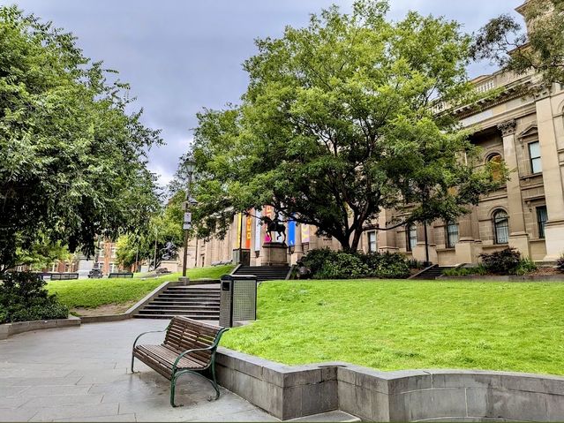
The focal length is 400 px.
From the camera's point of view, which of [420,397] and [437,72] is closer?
[420,397]

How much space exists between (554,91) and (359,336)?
971 inches

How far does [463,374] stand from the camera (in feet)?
16.1

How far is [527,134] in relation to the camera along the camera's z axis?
27.3 meters

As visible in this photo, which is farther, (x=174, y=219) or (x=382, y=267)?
(x=174, y=219)

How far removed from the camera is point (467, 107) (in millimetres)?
28905

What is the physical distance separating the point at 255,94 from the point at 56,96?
1501cm

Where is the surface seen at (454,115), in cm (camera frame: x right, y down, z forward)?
(1245, -696, 2870)

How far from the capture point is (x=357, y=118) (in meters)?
20.8

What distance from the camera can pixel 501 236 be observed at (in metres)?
28.9

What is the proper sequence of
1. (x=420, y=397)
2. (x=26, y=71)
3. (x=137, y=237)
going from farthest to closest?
(x=137, y=237), (x=26, y=71), (x=420, y=397)

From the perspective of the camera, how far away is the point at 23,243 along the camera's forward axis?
58.1ft

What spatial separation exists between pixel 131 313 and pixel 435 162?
1586 centimetres

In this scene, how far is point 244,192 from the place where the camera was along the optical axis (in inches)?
819

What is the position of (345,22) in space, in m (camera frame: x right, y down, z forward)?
(3.71, -11.03, 23.16)

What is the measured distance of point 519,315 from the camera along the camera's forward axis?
29.7 feet

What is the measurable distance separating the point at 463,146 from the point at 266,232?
1634 centimetres

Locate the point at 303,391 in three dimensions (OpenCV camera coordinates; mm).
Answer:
(247, 2097, 4622)

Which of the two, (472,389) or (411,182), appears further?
(411,182)

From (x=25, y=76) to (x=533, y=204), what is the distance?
2901 cm

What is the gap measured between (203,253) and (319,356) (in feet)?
226

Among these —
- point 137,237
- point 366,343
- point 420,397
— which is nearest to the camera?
point 420,397

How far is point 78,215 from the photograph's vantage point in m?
12.8
